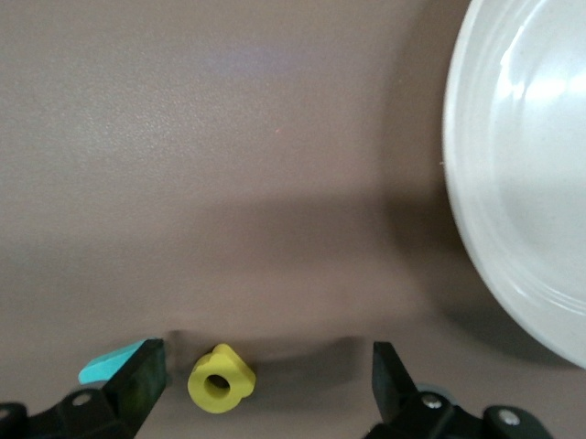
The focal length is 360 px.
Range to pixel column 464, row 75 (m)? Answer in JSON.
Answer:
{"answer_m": 0.12}
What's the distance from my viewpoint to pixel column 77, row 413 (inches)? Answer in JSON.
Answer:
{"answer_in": 4}
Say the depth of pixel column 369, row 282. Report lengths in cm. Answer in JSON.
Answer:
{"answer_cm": 15}
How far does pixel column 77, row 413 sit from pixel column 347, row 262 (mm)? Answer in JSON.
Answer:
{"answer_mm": 105}
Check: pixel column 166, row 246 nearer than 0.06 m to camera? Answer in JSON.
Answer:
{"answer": false}
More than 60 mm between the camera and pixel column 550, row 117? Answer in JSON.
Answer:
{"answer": true}
